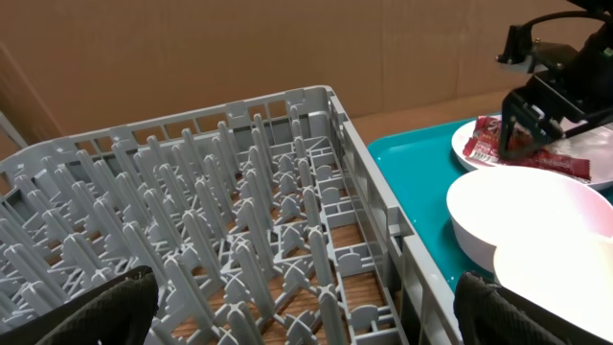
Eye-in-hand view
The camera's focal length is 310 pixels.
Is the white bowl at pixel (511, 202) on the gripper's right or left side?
right
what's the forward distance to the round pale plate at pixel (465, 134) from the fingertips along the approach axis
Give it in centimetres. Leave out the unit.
34.4
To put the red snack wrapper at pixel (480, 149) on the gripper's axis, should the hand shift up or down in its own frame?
down
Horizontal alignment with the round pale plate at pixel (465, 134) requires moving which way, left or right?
right
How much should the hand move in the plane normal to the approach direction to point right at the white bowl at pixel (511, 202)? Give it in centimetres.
19.8 right, 8.4 down
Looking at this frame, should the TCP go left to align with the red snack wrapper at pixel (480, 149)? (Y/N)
N
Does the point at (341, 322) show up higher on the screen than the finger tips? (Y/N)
N
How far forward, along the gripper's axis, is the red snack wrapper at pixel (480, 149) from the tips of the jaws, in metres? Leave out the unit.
0.294
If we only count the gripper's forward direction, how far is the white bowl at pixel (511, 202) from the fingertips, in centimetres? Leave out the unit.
18.6
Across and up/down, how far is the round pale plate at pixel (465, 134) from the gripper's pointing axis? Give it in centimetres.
22.0 right, 7.0 down
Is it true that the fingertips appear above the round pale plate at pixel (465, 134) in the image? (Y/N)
N
